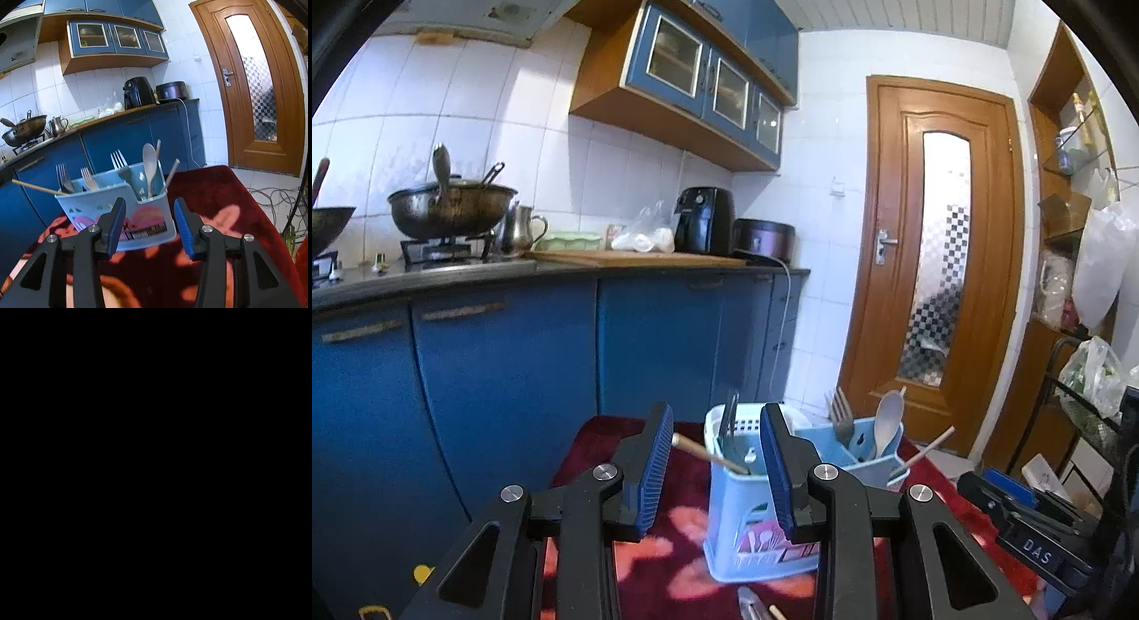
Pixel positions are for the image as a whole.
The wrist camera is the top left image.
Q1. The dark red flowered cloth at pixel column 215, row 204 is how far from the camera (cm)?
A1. 29.5 cm

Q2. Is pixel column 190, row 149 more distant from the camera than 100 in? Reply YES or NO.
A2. NO

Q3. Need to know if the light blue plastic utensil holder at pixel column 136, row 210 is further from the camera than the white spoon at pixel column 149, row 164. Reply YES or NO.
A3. NO

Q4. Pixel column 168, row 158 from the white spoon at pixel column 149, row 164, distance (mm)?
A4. 933 mm

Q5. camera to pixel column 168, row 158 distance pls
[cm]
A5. 116.6 cm

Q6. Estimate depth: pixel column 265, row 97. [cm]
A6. 96.6 cm

